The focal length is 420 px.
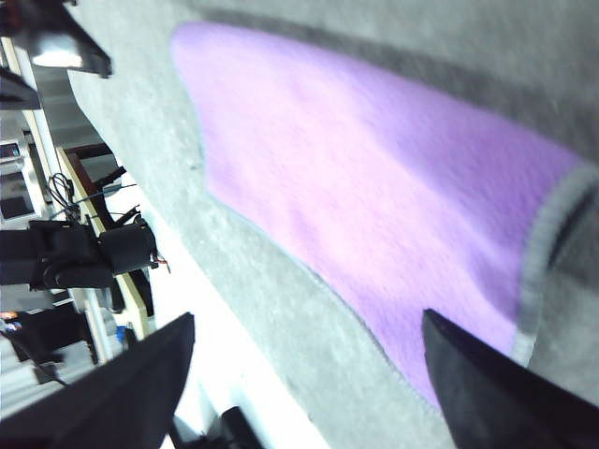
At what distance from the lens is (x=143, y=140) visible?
472mm

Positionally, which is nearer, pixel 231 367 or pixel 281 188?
pixel 281 188

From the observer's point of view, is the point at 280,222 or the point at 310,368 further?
the point at 310,368

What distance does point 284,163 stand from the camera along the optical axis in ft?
0.743

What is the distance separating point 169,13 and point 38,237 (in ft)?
1.178

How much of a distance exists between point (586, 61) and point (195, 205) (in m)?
0.333

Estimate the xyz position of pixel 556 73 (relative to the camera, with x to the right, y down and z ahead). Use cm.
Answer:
(6.5, -3.9, 11.2)

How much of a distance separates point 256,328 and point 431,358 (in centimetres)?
25.0

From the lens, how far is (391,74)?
15.4 cm

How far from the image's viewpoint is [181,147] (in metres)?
0.375

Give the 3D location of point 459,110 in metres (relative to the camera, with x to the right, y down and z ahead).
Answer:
(0.048, -0.036, 0.135)

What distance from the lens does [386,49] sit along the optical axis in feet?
0.509

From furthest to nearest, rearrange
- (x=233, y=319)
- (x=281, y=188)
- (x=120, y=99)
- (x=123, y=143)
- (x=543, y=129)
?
1. (x=123, y=143)
2. (x=120, y=99)
3. (x=233, y=319)
4. (x=281, y=188)
5. (x=543, y=129)

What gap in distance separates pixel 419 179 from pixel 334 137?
4.9 cm

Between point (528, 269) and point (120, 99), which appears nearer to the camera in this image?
point (528, 269)

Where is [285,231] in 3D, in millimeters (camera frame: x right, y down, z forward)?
(-12, 5, 242)

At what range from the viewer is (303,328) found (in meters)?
0.277

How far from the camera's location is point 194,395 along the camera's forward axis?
65.2 cm

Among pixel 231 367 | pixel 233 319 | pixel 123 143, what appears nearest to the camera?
pixel 233 319

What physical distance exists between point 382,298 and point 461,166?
74 mm

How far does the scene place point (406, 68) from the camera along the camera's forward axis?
0.492ft

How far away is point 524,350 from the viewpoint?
141mm

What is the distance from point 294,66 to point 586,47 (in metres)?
0.121
